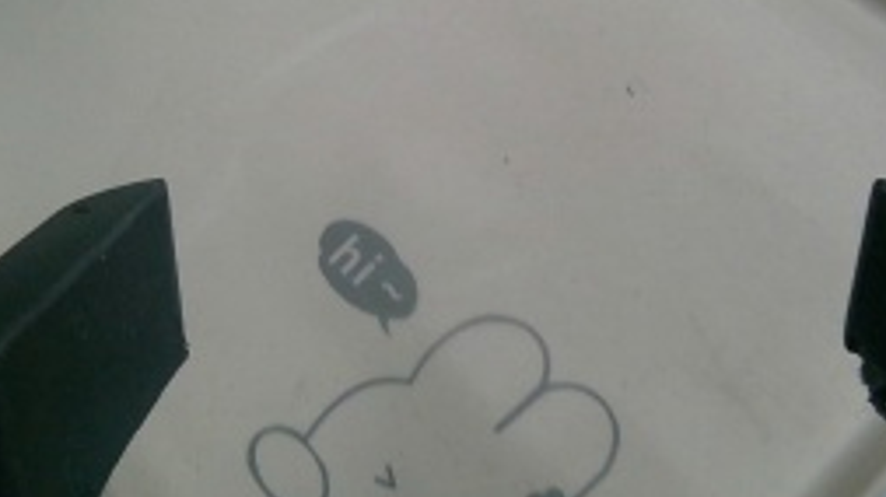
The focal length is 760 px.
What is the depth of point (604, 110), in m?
0.220
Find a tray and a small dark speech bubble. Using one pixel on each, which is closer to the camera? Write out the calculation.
Tray: pixel (520, 92), depth ≈ 22.4 cm
Small dark speech bubble: pixel (365, 267), depth ≈ 19.6 cm
Depths: 19.6 < 22.4
Closer: small dark speech bubble
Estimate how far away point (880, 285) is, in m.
0.091
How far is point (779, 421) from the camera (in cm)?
17.7
